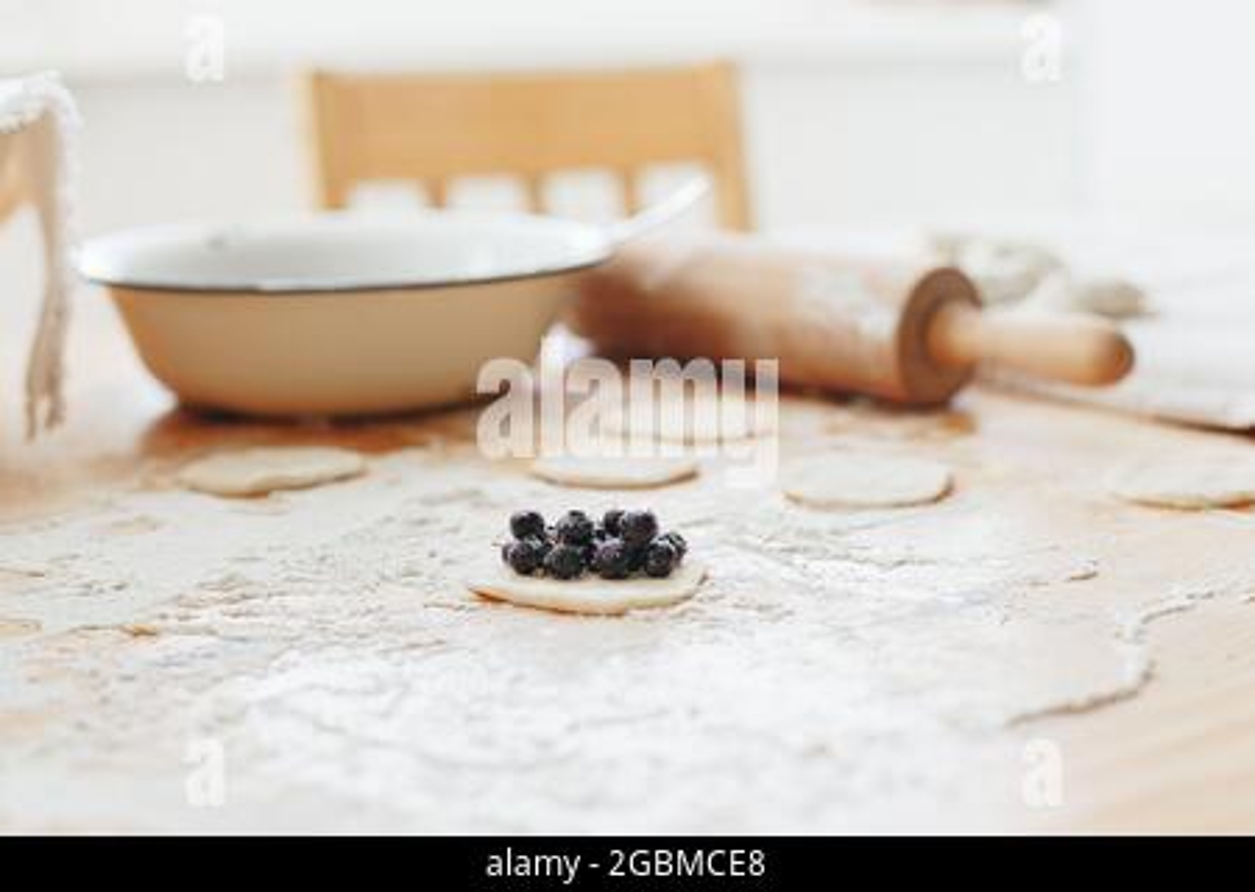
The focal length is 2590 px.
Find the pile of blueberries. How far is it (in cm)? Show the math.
Location: (592, 544)
Opposite edges: (506, 544), (687, 547)
Size in pixels = √((687 − 506)² + (547 − 544)²) = 181 px
Physical size ≈ 7.2 cm
Distance from the camera = focal length × physical size / size in pixels = 2590 × 7.2 / 181 = 103.0 cm
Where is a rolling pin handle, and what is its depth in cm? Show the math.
Location: (1030, 344)
Opposite edges: (927, 333), (1130, 358)
Size in pixels = √((1130 − 927)² + (358 − 333)²) = 205 px
Physical size ≈ 9.8 cm
Distance from the camera = focal length × physical size / size in pixels = 2590 × 9.8 / 205 = 123.8 cm
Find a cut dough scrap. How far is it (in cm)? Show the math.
Location: (589, 592)
Opposite edges: (472, 589), (701, 583)
Size in pixels = √((701 − 472)² + (589 − 583)²) = 229 px
Physical size ≈ 8.9 cm
Distance from the camera = focal length × physical size / size in pixels = 2590 × 8.9 / 229 = 100.7 cm
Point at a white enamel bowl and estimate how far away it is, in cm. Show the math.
Location: (341, 308)
Opposite edges: (124, 313), (609, 252)
Size in pixels = √((609 − 124)² + (313 − 252)²) = 489 px
Physical size ≈ 24.3 cm
Distance from the camera = focal length × physical size / size in pixels = 2590 × 24.3 / 489 = 128.7 cm
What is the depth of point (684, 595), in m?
1.017
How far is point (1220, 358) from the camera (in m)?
1.262
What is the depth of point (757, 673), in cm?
94.7
